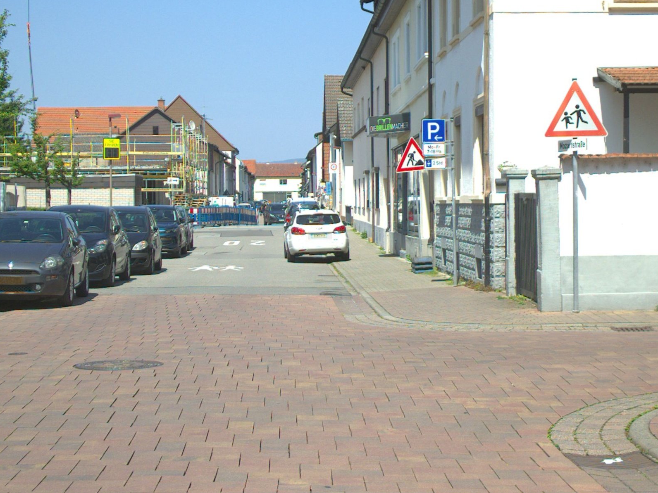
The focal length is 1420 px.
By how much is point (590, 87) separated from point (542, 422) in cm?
910

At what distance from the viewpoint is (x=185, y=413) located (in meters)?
10.2

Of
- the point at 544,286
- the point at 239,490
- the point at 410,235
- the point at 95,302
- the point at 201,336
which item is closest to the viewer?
the point at 239,490

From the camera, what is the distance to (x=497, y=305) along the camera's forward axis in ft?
66.3

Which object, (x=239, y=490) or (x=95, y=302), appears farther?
(x=95, y=302)

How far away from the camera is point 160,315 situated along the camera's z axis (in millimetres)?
19736

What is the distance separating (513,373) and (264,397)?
2.45 meters

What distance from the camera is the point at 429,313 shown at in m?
19.6

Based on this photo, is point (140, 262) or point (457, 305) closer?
point (457, 305)

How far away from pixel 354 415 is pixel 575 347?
4.82m

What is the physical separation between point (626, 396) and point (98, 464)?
15.0ft

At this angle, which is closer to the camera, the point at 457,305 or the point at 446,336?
the point at 446,336

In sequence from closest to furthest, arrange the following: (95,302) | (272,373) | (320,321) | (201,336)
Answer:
(272,373) → (201,336) → (320,321) → (95,302)

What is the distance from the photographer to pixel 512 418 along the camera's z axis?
1024 cm

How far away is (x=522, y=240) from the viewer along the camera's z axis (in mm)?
21392

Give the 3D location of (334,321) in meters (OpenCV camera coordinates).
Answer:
(0.08, 0.98, 18.69)

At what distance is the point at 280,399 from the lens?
36.0ft

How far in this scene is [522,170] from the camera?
2123 centimetres

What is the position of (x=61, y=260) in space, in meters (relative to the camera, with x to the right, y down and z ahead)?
(-4.11, 0.22, 21.74)

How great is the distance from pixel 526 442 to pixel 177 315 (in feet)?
34.7

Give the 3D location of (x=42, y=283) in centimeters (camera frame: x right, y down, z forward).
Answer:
(-436, 56, 2154)

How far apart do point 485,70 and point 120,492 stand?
60.9ft

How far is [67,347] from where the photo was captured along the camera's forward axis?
15027mm
